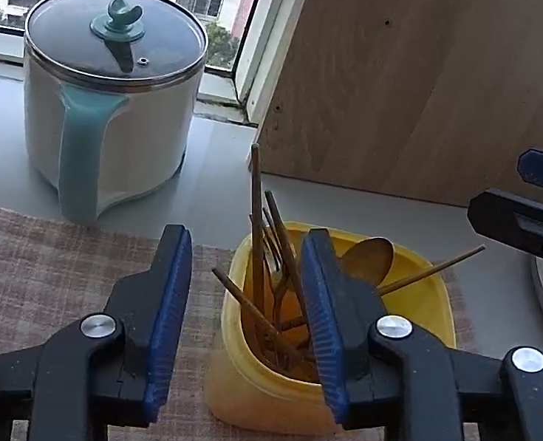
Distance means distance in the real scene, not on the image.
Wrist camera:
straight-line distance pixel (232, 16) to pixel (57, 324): 41cm
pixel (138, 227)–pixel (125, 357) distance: 36cm
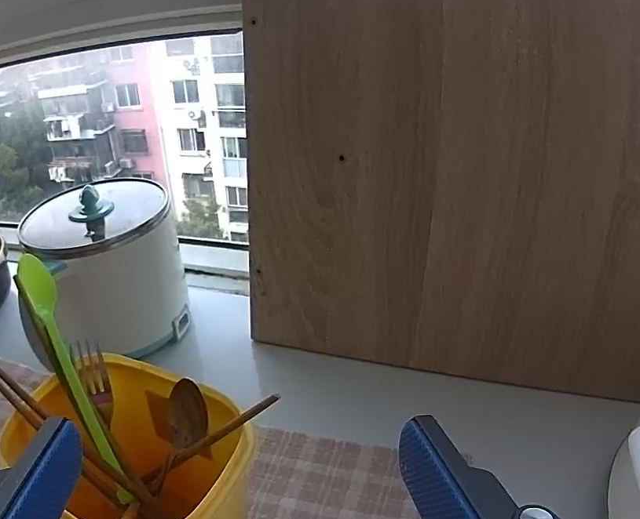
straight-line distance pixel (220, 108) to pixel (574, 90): 39cm
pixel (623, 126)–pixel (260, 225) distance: 36cm
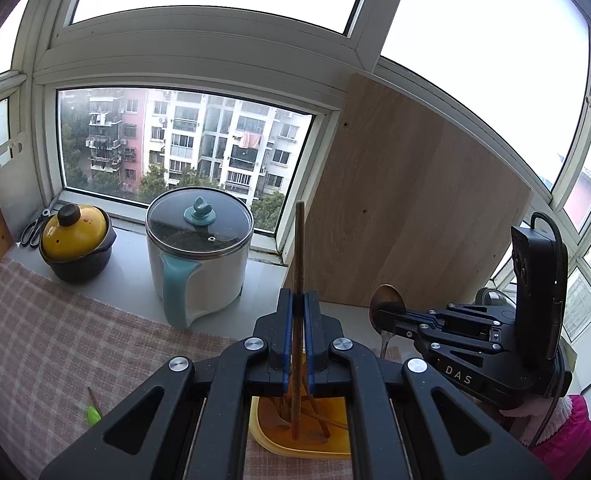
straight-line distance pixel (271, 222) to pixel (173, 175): 25cm
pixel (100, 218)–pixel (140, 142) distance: 18cm
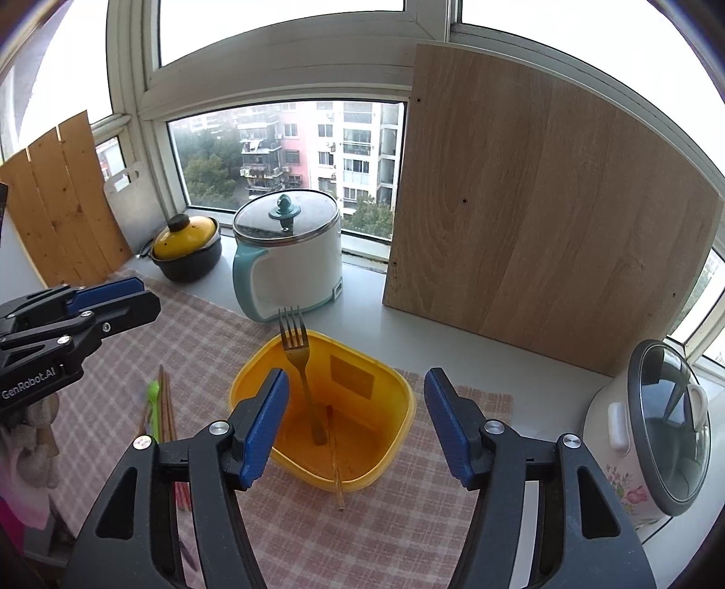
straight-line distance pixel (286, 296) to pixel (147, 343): 29cm
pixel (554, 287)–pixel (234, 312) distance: 52cm
